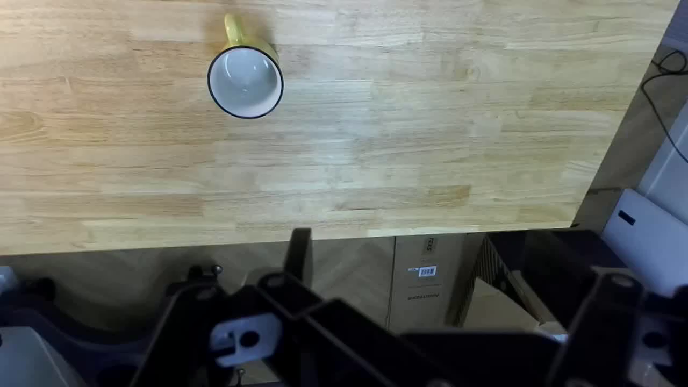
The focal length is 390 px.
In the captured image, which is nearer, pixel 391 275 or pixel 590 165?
pixel 590 165

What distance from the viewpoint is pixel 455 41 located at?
603 millimetres

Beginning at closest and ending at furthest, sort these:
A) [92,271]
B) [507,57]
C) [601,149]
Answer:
1. [507,57]
2. [601,149]
3. [92,271]

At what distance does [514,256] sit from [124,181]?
4.823 feet

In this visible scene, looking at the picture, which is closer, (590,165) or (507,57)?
(507,57)

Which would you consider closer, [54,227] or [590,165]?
[54,227]

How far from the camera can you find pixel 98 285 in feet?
5.264

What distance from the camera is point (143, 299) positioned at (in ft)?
5.507

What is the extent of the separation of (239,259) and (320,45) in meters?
1.232

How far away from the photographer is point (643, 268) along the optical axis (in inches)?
64.70

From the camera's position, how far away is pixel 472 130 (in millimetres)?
698

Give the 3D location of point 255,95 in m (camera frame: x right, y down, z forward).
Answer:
(-0.132, -0.145, 0.570)

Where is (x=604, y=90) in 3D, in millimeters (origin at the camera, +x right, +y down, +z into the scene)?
(449, -183, 688)

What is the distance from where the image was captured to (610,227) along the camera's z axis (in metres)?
1.810

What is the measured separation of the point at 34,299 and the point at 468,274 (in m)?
1.756

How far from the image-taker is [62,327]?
1435 millimetres

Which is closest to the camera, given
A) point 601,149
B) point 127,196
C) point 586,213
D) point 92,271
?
point 127,196

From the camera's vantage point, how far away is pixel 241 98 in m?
0.558

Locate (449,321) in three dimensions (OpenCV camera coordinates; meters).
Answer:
(0.538, 0.659, 2.058)

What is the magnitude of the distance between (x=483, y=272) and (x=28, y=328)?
1846 millimetres

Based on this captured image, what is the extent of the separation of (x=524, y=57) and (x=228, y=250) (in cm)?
131.1

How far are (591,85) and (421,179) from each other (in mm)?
329

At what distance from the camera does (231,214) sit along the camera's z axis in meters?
0.727
